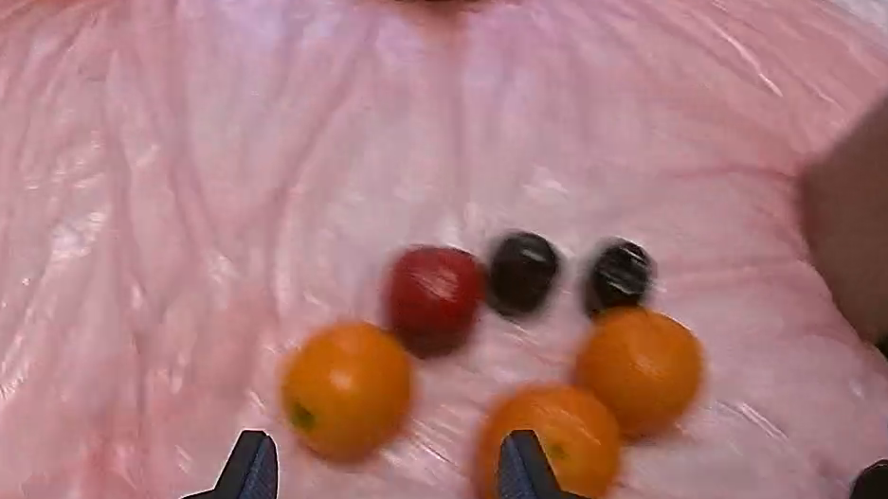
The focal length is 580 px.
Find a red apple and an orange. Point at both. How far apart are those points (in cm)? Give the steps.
Red apple: pixel (434, 292), depth ≈ 18.1 cm
Orange: pixel (350, 377), depth ≈ 16.1 cm
Difference in the image plane ≈ 3.5 cm
Depth difference = 18.1 - 16.1 = 2.0 cm
Distance = √(difference in the image plane² + depth difference²) = √(3.5² + 2.0²) = 4.0 cm
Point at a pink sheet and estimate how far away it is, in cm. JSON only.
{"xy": [71, 261], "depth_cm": 18.2}
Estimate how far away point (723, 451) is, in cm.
16.9
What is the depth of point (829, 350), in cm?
20.0
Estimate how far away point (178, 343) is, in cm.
17.6
